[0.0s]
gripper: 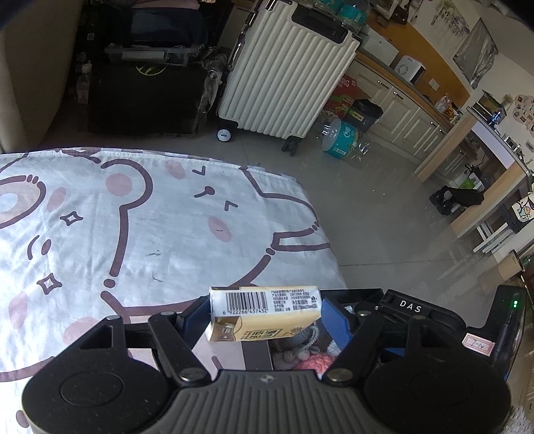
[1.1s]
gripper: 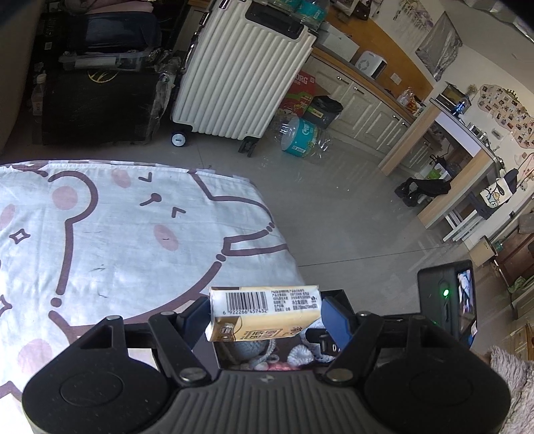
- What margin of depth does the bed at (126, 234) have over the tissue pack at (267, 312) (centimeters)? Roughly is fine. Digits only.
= 17
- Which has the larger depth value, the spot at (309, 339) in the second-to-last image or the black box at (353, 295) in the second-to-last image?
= black box at (353, 295) in the second-to-last image
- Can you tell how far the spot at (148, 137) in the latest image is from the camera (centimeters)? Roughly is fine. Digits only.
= 67
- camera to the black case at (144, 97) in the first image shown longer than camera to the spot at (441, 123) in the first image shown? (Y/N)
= N
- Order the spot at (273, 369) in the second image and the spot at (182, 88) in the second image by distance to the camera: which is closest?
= spot at (273, 369) in the second image
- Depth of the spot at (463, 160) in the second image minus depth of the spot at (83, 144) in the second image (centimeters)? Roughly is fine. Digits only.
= 137
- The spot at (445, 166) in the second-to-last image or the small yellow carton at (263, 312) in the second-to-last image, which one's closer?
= small yellow carton at (263, 312) in the second-to-last image
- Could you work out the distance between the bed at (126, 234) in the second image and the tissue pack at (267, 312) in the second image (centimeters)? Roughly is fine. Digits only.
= 26
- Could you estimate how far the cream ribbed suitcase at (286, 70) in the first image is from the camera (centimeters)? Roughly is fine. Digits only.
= 64
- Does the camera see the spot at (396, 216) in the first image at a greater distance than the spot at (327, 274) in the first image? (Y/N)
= Y
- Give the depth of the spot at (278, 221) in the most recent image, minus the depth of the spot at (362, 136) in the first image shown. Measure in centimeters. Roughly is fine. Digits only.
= -26
